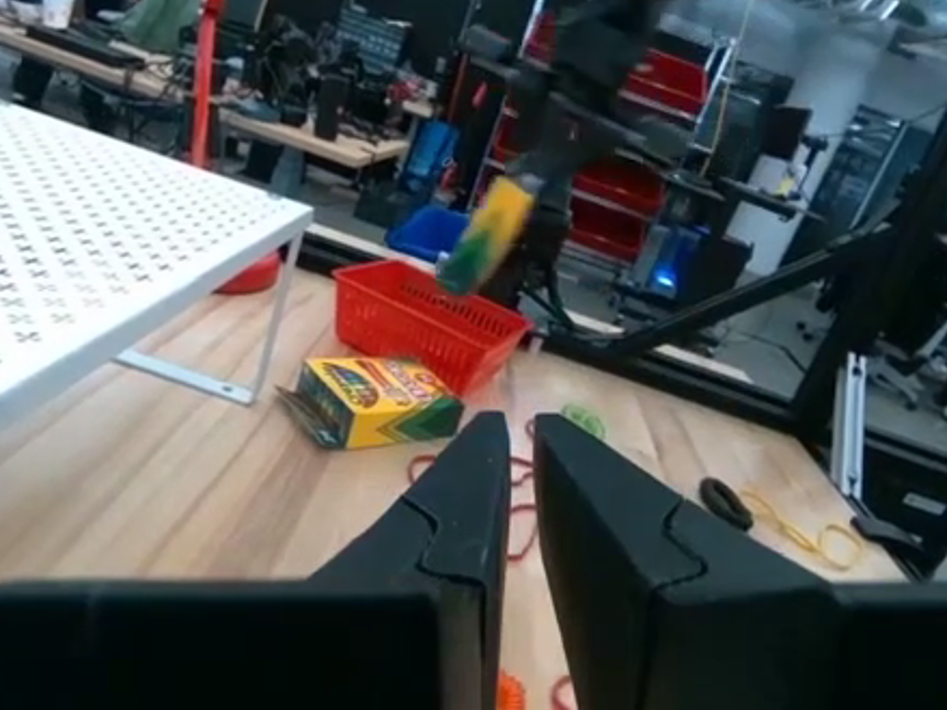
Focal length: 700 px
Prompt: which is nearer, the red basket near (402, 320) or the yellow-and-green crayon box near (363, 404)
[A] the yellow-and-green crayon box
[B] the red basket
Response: [A]

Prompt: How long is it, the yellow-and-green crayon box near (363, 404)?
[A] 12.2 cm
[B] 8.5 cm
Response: [A]

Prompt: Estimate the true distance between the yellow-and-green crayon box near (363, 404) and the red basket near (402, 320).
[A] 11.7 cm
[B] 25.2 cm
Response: [A]

